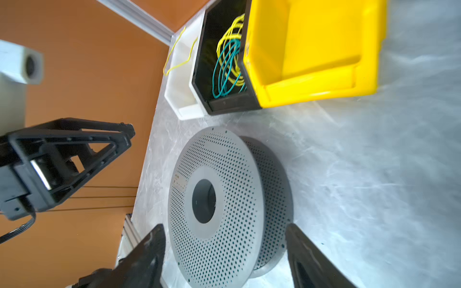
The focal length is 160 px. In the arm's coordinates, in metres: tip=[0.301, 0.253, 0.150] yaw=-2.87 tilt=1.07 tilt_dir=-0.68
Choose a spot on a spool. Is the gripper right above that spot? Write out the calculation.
Spool: at (231, 202)
Going straight down, the gripper lands at: (310, 213)
Error right in the picture ≈ -0.062 m
Error up in the picture ≈ 0.012 m
Picture right, in the arm's axes = (cos(yaw), sin(yaw)) = (cos(-2.87), sin(-2.87)) = (-0.963, -0.268)
Picture up, in the arm's axes = (-sin(yaw), cos(yaw)) = (0.268, -0.963)
Move = error right * picture right + error up * picture up = -0.062 * (-0.963, -0.268) + 0.012 * (0.268, -0.963) = (0.063, 0.005) m
New position = tip + move = (0.301, 0.253) + (0.063, 0.005) = (0.364, 0.258) m
Distance to move = sqrt(0.063^2 + 0.005^2) = 0.063 m
Lined up (within 0.02 m)? 0.063 >= 0.02, so no
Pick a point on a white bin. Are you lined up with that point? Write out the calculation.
White bin: at (181, 96)
Going straight down, the gripper lands at: (310, 213)
Error right in the picture ≈ -0.247 m
Error up in the picture ≈ 0.240 m
Picture right, in the arm's axes = (cos(yaw), sin(yaw)) = (cos(-2.87), sin(-2.87)) = (-0.963, -0.268)
Picture up, in the arm's axes = (-sin(yaw), cos(yaw)) = (0.268, -0.963)
Move = error right * picture right + error up * picture up = -0.247 * (-0.963, -0.268) + 0.240 * (0.268, -0.963) = (0.302, -0.165) m
New position = tip + move = (0.301, 0.253) + (0.302, -0.165) = (0.603, 0.088) m
Distance to move = sqrt(0.302^2 + (-0.165)^2) = 0.344 m
Lined up (within 0.02 m)? 0.344 >= 0.02, so no
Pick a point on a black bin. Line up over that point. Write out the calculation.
Black bin: at (224, 10)
Going straight down, the gripper lands at: (310, 213)
Error right in the picture ≈ -0.069 m
Error up in the picture ≈ 0.315 m
Picture right, in the arm's axes = (cos(yaw), sin(yaw)) = (cos(-2.87), sin(-2.87)) = (-0.963, -0.268)
Picture up, in the arm's axes = (-sin(yaw), cos(yaw)) = (0.268, -0.963)
Move = error right * picture right + error up * picture up = -0.069 * (-0.963, -0.268) + 0.315 * (0.268, -0.963) = (0.151, -0.285) m
New position = tip + move = (0.301, 0.253) + (0.151, -0.285) = (0.452, -0.032) m
Distance to move = sqrt(0.151^2 + (-0.285)^2) = 0.323 m
Lined up before moving (within 0.02 m)? 0.323 >= 0.02, so no
